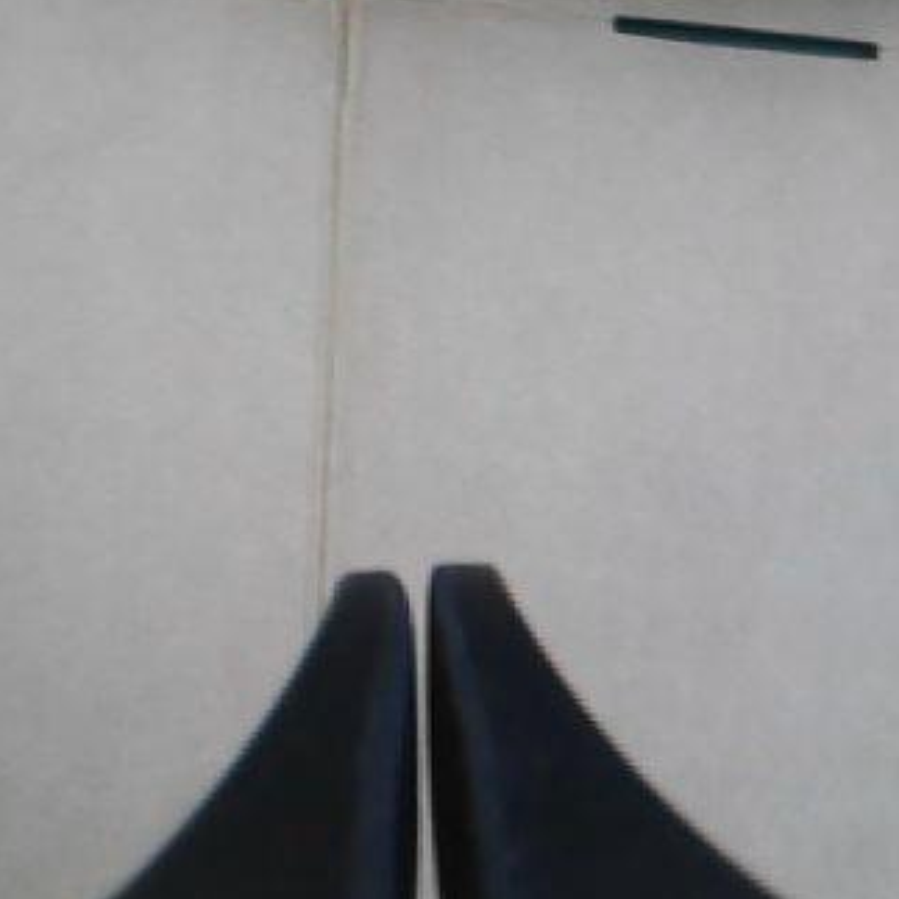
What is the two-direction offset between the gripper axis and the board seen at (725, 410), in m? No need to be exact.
Right by 0.06 m; down by 0.04 m
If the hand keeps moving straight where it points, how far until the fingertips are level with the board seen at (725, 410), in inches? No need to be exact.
6 in
